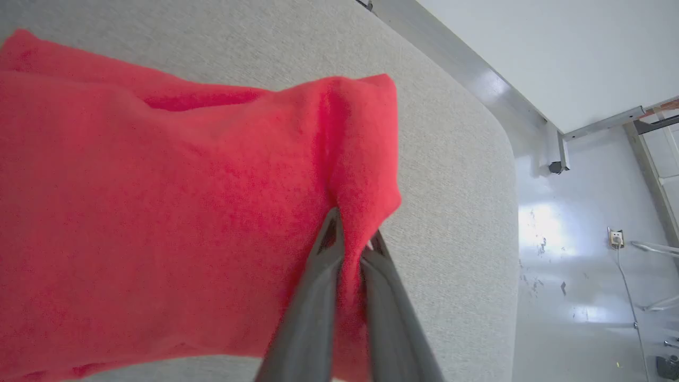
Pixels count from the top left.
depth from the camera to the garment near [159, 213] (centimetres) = 10.7
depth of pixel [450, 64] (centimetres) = 103.3
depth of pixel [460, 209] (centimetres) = 27.9
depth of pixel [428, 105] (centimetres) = 29.7
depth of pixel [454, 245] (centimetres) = 26.1
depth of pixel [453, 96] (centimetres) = 33.4
